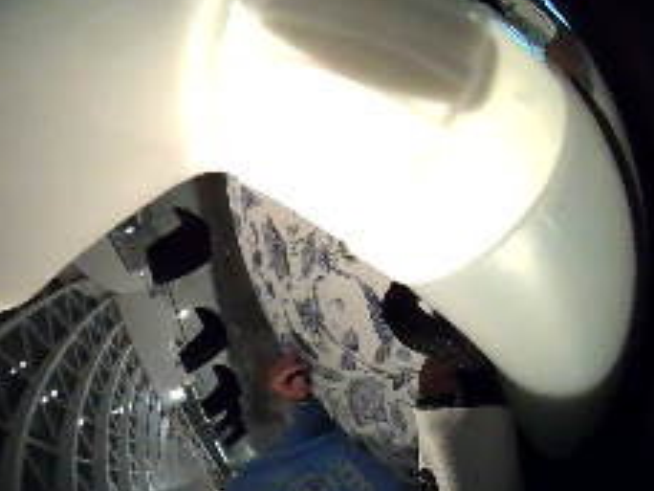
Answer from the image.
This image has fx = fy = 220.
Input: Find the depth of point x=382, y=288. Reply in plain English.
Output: From the viewpoint of this photo, point x=382, y=288 is 244 mm away.
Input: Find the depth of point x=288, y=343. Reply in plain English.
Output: From the viewpoint of this photo, point x=288, y=343 is 448 mm away.
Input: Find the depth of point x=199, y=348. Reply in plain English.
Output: From the viewpoint of this photo, point x=199, y=348 is 2469 mm away.
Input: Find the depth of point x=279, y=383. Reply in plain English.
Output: From the viewpoint of this photo, point x=279, y=383 is 363 mm away.
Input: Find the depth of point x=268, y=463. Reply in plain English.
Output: From the viewpoint of this photo, point x=268, y=463 is 384 mm away.
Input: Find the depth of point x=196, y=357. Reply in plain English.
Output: From the viewpoint of this photo, point x=196, y=357 is 2388 mm away.
